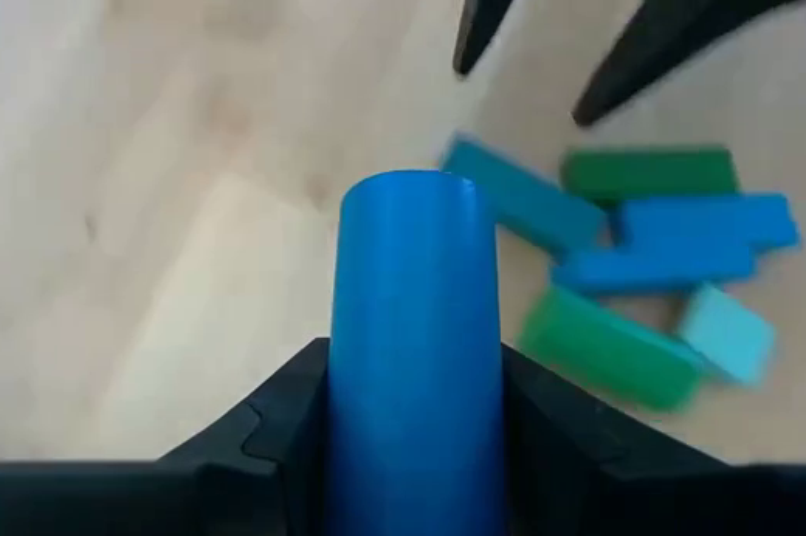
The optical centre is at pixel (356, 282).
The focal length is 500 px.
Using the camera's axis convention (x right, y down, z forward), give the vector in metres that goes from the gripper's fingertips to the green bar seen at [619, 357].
(0.088, 0.009, 0.077)
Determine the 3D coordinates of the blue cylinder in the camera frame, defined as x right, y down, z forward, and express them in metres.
(0.009, 0.032, 0.074)
